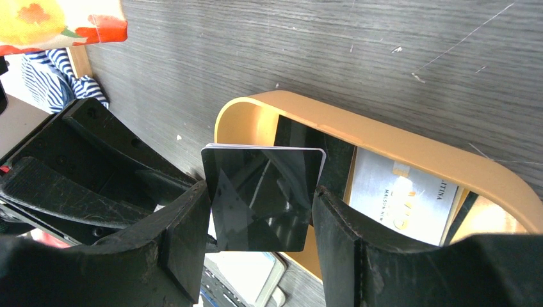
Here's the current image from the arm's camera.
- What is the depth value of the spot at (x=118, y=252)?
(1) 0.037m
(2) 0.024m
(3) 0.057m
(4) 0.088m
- 3
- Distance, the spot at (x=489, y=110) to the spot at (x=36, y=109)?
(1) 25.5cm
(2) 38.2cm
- 1
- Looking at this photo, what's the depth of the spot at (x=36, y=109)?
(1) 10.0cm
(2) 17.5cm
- 2
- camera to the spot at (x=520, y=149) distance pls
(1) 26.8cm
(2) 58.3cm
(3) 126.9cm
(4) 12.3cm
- 4
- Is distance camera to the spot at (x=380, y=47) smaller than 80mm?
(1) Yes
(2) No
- 2
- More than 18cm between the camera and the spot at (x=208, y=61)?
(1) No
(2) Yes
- 2
